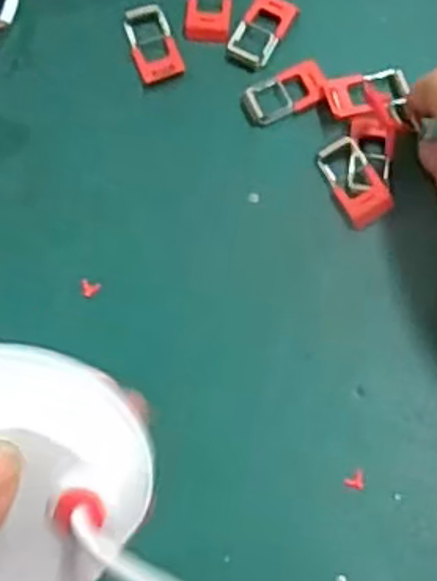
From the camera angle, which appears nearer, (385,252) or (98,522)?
(98,522)

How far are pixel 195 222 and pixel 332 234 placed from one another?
0.06 m

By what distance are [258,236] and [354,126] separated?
60mm

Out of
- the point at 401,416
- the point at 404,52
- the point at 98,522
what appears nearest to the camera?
the point at 98,522

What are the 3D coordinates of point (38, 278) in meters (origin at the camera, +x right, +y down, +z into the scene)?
(-0.070, -0.004, 0.355)

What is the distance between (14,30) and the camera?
389 mm

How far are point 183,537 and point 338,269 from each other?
0.12 m

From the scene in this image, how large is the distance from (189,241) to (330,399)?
0.09 meters

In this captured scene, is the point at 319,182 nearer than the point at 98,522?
No

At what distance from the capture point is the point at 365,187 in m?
0.35

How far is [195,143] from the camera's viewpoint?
1.220 ft

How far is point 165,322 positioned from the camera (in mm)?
350

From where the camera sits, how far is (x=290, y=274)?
35.5 centimetres

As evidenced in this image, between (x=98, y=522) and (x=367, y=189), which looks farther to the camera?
(x=367, y=189)

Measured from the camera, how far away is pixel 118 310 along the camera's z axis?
35.2 centimetres

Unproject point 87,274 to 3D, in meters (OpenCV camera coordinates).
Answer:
(-0.051, -0.006, 0.356)

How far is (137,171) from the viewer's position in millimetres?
370

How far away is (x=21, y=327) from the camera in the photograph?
34.9 centimetres

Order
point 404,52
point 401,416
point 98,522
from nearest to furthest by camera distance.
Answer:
point 98,522 → point 401,416 → point 404,52

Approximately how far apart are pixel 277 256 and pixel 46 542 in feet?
0.55

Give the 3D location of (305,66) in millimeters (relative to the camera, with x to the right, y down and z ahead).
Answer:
(37, -94, 374)

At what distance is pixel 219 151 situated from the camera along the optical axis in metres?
0.37

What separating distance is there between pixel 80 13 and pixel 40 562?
0.25m
